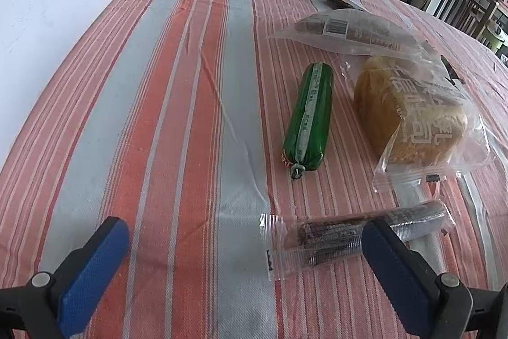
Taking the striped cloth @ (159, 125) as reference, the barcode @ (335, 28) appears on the right side in the photo.
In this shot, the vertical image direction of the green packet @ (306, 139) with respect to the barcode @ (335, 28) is down.
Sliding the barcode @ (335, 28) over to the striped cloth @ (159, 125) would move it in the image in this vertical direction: down.
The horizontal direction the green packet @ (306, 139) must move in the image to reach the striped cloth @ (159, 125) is left.
